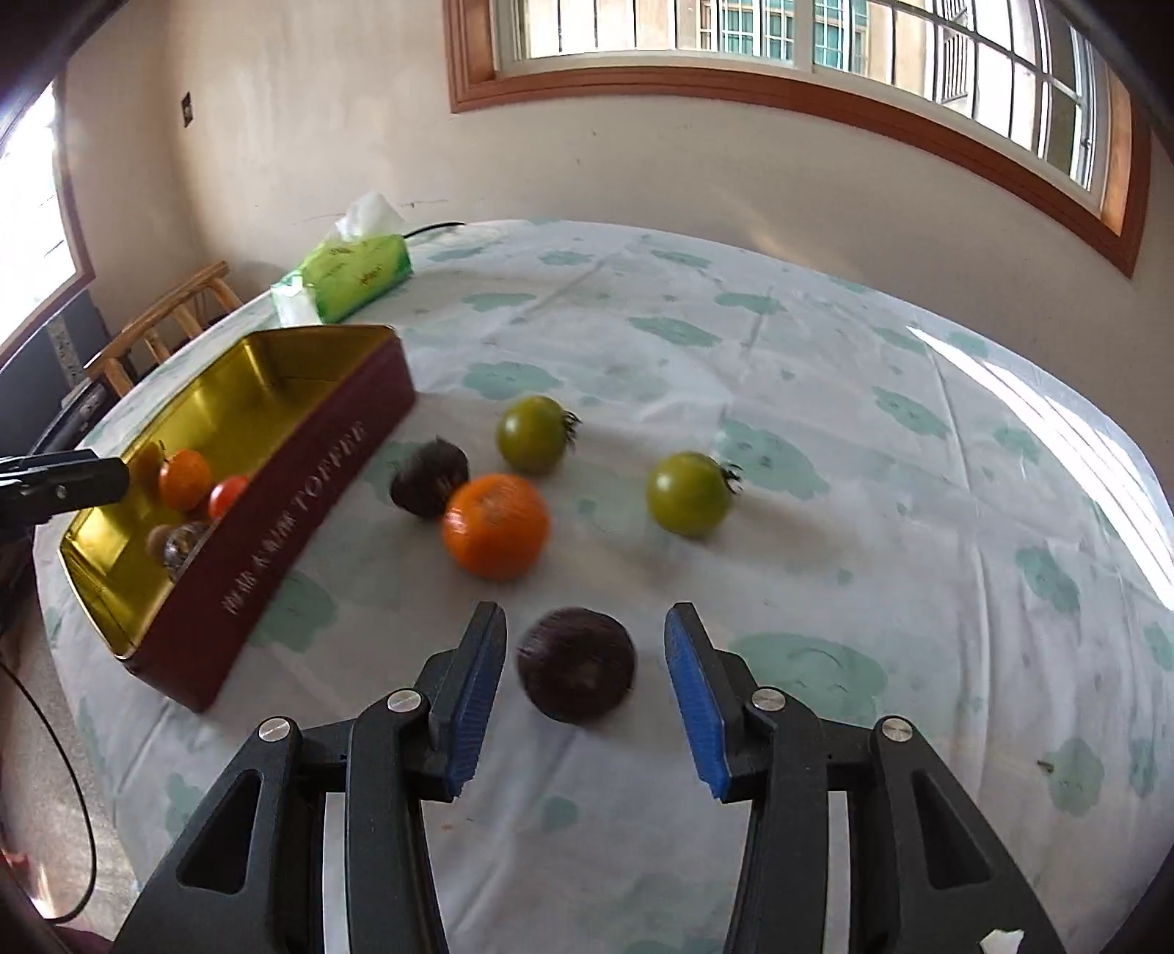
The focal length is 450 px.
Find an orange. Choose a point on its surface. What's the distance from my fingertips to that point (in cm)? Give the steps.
Where the fingertips would meet: pixel (587, 623), depth: about 12.9 cm
Orange: pixel (495, 528), depth: about 16.4 cm
Forward = object depth - fingertip depth = 16.4 - 12.9 = 3.5 cm
Right of the fingertips: about -3.4 cm
Down from the fingertips: about -2.6 cm
Distance = sqrt(forward^2 + right^2 + down^2) = sqrt(3.5^2 + (-3.4)^2 + (-2.6)^2) = 5.5 cm
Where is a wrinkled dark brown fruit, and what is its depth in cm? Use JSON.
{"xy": [577, 657], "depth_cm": 13.2}
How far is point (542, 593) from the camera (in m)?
0.179
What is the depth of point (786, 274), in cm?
41.4
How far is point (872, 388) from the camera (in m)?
0.274
